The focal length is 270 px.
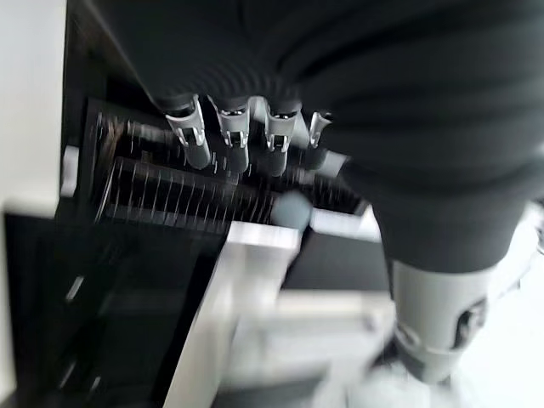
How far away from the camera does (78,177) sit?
14.40 inches

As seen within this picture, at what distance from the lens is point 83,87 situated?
0.31 meters

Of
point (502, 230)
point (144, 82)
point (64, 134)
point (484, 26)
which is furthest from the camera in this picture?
point (64, 134)

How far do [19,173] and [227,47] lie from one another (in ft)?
1.38

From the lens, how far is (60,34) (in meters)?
0.28

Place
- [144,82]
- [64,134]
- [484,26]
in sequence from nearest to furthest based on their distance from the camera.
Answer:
1. [484,26]
2. [144,82]
3. [64,134]

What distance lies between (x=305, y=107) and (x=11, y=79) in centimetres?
38.9

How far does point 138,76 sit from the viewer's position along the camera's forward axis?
0.259 ft

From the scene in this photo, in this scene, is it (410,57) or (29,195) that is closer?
(410,57)

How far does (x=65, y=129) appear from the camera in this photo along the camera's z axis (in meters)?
0.33

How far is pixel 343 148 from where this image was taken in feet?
0.22

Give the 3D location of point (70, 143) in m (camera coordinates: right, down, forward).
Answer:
(-0.266, -0.098, 0.340)

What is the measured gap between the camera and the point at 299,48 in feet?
0.18

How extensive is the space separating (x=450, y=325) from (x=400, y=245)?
0.03m

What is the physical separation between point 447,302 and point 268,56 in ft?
0.26

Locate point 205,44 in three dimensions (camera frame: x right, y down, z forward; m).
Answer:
(-0.018, -0.042, 0.064)

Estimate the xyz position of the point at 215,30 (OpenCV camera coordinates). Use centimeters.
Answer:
(-1.4, -4.2, 5.9)

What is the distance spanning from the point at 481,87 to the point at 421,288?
0.05 metres

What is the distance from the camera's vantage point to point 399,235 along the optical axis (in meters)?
0.07

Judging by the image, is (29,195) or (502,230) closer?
(502,230)

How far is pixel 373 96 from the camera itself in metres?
0.05

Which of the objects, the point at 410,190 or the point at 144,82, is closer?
the point at 410,190

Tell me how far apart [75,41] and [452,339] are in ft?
1.35
